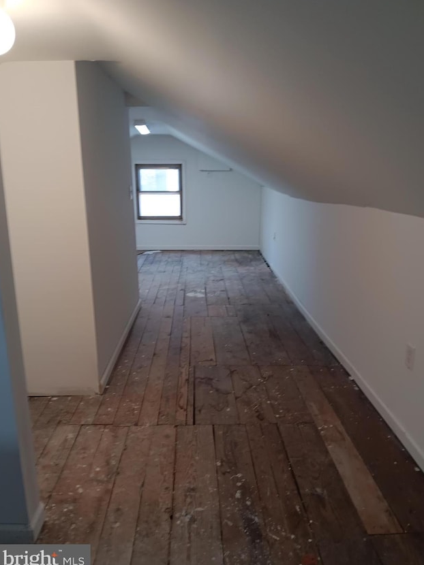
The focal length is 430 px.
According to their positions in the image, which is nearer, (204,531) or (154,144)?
(204,531)

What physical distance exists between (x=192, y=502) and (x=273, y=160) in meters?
2.06

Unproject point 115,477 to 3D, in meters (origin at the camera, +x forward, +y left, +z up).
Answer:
(1.90, 0.43, -0.86)

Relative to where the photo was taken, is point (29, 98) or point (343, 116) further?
point (29, 98)

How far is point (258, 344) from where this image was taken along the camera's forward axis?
3.40 metres

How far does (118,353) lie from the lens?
3.17 meters

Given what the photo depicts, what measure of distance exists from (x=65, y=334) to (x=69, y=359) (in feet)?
0.54

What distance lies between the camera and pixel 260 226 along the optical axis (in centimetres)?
751

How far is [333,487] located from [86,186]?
1.94m

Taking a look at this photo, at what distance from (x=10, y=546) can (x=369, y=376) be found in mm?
1959

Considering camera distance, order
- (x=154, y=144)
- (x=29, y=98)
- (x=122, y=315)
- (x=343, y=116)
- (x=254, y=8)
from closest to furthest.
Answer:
(x=254, y=8)
(x=343, y=116)
(x=29, y=98)
(x=122, y=315)
(x=154, y=144)

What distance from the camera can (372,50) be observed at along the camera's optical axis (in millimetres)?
795

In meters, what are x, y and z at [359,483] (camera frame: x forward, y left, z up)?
(1.84, -0.63, -0.86)

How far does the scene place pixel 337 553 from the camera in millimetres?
1501

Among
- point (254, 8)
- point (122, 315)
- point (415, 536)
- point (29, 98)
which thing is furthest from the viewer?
point (122, 315)

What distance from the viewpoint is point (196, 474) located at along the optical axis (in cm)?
192

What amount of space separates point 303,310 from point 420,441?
7.20 ft

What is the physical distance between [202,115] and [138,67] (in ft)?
1.70

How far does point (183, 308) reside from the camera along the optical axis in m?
4.30

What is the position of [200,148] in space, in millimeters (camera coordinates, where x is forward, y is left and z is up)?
(6434, 178, 2004)

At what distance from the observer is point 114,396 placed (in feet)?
8.58

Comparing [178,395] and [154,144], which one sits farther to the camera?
[154,144]

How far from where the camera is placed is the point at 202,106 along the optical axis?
2.29 m
